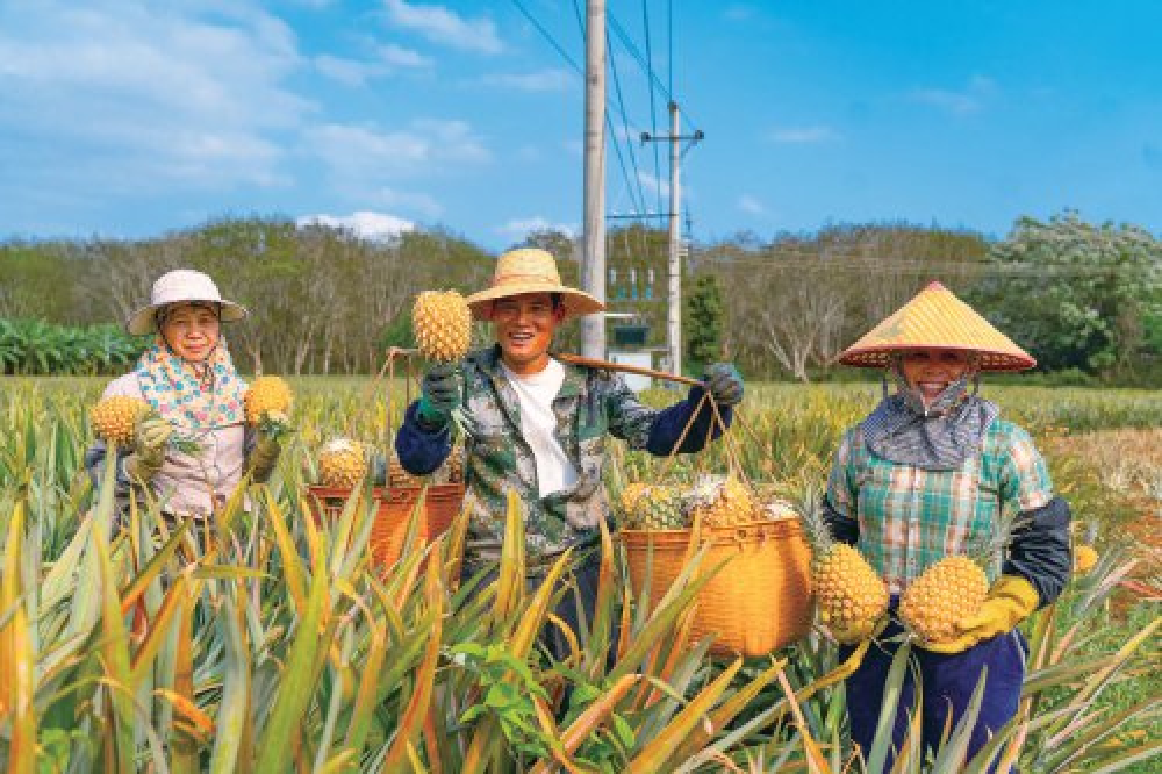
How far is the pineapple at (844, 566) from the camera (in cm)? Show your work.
Opposite edges: (818, 498), (840, 644)
True span ≈ 32.4 cm
Span in the image = √((840 - 818)² + (644 - 498)²) = 148 px
Focal length ≈ 1080 px
Depth = focal length × true span / span in the image = 1080 × 32.4 / 148 = 236.4 cm
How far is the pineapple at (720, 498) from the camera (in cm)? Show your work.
Opposite edges: (686, 508), (762, 508)
True span ≈ 18.1 cm
Span in the image = 762 - 686 = 76 px
Depth = focal length × true span / span in the image = 1080 × 18.1 / 76 = 257.2 cm
